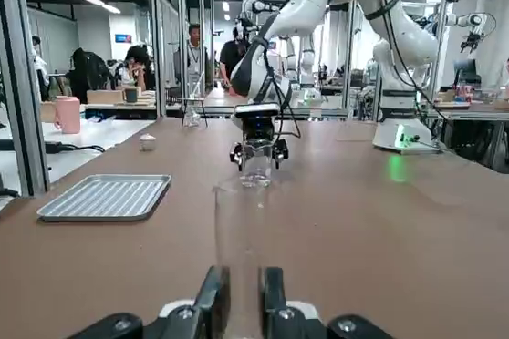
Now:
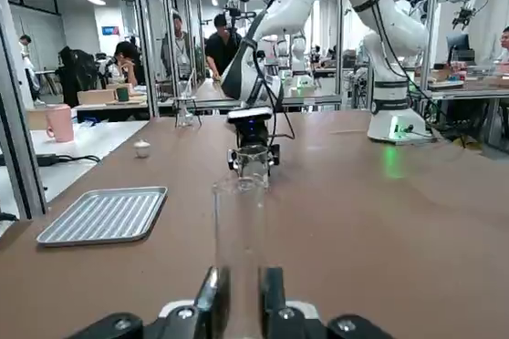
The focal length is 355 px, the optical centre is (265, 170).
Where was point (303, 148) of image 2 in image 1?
[308, 151]
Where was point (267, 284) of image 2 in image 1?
on the gripper
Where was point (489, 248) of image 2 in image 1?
[494, 246]
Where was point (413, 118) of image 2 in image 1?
[420, 128]
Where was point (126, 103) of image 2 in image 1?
[134, 104]
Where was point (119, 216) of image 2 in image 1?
[121, 198]
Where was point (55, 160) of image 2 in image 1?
[60, 148]
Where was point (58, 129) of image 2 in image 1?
[66, 121]
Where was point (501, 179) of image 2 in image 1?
[506, 188]
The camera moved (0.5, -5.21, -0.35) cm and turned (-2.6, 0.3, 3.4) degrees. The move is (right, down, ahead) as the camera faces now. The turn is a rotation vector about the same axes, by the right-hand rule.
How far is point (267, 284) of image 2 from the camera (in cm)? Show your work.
In image 1: it moves with the camera, so can't triangulate
Depth by eye ≈ 13.1 cm
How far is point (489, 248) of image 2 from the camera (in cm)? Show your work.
In image 1: (494, 246)
Lens distortion: small
With the camera's turn undone = (494, 246) rotated by (2.6, -0.3, -3.4) degrees = (493, 216)
Parallax in y = 216 - 248 = -32 px
Pixels from centre = 216 - 170 = 46 px
Depth = (focal length · move down - pixels from centre · move ahead) / parallax = (355 · (-5.21) - 46 · (-0.35)) / (-32) = (-1849.55 - (-16.1)) / (-32) = -1833.45 / (-32) = 57.3 cm
